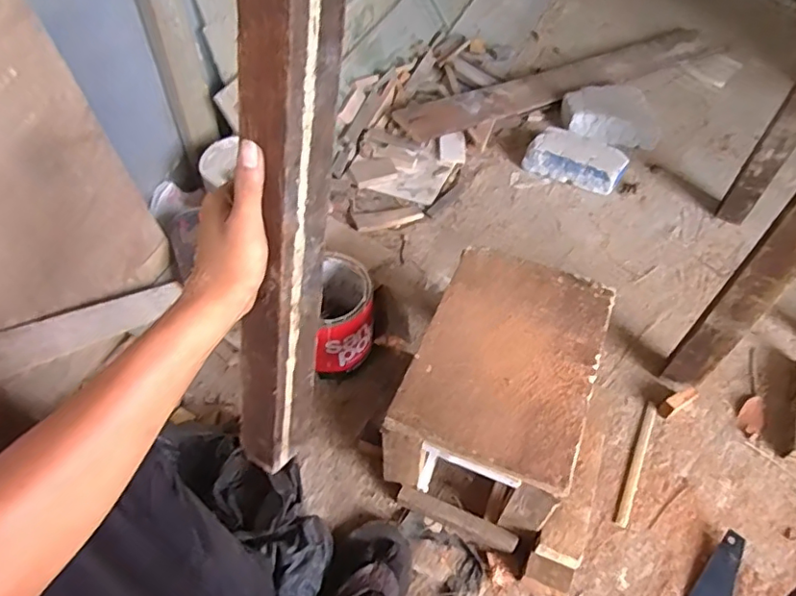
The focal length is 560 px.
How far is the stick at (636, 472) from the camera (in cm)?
87.2
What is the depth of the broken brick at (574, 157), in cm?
128.1
